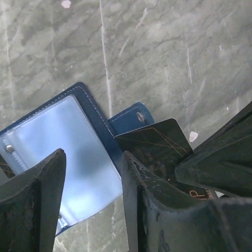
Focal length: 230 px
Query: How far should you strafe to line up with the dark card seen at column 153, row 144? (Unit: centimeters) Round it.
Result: 4 centimeters to the right
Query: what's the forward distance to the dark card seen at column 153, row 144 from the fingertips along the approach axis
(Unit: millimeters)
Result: 11 millimeters
